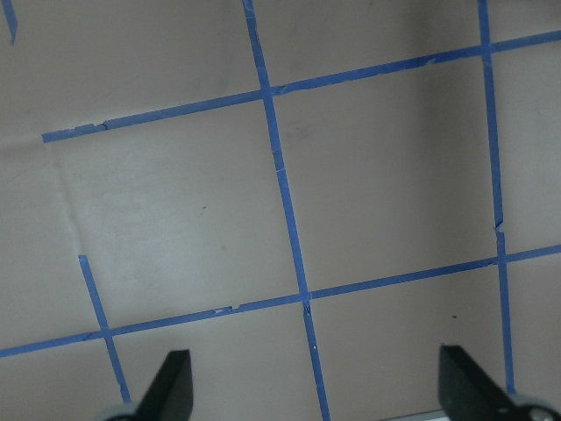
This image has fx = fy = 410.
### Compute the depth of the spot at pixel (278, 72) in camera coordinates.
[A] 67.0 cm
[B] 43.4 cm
B

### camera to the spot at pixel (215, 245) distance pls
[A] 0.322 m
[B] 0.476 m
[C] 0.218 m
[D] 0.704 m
B

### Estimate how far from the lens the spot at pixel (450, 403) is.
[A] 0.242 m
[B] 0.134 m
B

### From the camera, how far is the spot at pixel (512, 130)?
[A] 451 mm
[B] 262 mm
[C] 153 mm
A

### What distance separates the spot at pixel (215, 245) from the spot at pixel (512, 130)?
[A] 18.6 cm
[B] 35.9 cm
B

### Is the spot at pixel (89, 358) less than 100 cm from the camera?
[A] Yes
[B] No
A

